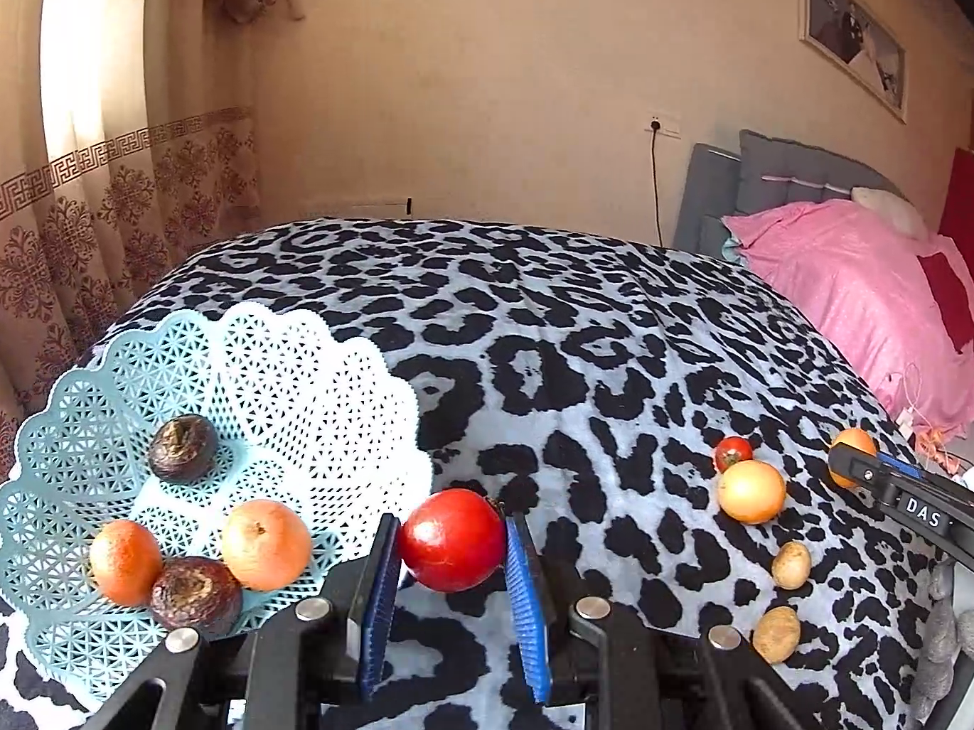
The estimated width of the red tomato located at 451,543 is 1.1 in.
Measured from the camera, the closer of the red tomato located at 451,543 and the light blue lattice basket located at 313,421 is the red tomato.
